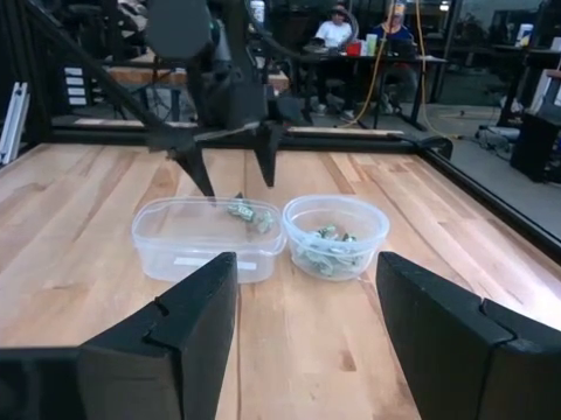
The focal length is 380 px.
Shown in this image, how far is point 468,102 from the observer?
4.252m

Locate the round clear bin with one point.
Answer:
(337, 235)

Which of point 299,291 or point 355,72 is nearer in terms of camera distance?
point 299,291

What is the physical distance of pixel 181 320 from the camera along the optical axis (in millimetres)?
66

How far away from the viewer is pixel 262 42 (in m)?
0.373

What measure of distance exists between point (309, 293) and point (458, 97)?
4.542m

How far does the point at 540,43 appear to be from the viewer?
322.1cm

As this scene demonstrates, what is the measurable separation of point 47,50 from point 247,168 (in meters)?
0.397

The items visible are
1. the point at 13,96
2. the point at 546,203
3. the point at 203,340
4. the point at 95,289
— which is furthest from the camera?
the point at 546,203

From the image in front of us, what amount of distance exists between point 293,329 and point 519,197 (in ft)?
9.114

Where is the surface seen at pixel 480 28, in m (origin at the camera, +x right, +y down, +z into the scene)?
(1.984, -1.799, 3.752)

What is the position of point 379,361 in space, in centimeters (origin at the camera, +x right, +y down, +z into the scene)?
(7.5, 11.4, 28.8)

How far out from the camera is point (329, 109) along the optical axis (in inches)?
144.05

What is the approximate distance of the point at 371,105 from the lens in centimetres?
368.9

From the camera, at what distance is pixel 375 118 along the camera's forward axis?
3513 millimetres

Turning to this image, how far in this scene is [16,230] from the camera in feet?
1.365

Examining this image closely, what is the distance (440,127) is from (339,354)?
389.9 centimetres

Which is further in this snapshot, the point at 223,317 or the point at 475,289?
the point at 475,289
